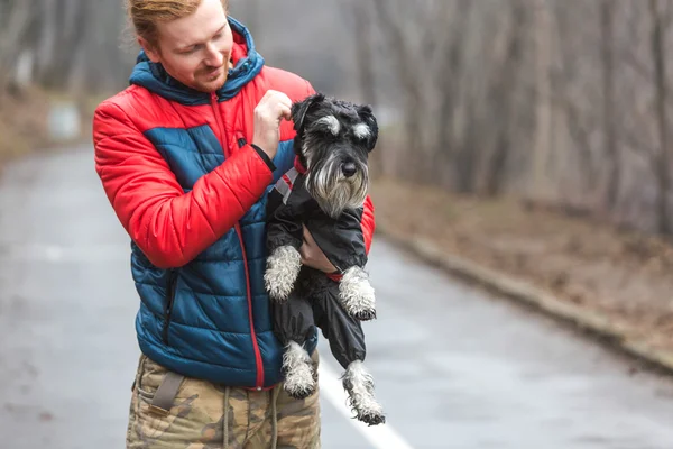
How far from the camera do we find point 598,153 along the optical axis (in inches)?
901

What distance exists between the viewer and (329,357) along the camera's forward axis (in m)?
10.5

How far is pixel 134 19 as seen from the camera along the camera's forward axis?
3520 millimetres

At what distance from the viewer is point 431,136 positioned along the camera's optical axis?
2580 centimetres

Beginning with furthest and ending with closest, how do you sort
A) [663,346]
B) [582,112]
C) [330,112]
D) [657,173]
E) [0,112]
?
1. [0,112]
2. [582,112]
3. [657,173]
4. [663,346]
5. [330,112]

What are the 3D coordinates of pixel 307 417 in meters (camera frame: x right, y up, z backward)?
(-0.09, -0.63, -3.97)

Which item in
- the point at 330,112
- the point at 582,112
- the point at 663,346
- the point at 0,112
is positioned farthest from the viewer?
the point at 0,112

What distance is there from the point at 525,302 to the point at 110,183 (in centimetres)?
996

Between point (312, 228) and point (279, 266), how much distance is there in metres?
0.18

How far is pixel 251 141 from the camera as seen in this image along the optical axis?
11.5 ft

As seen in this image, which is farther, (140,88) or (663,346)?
(663,346)

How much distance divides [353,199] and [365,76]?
25.3 meters

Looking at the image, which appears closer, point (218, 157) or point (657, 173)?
point (218, 157)

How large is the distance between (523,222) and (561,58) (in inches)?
195

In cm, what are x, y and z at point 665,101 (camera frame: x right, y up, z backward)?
(447, 167, -1656)

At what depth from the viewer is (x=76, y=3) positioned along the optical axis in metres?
66.6

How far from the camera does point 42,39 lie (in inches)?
2518

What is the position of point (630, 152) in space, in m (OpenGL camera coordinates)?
(5.37, 1.32, -22.27)

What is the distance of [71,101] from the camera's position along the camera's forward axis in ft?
187

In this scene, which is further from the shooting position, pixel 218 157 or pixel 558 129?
pixel 558 129

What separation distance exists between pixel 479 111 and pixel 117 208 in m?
20.2

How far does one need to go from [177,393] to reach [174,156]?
735 millimetres

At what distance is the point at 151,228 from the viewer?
11.2ft
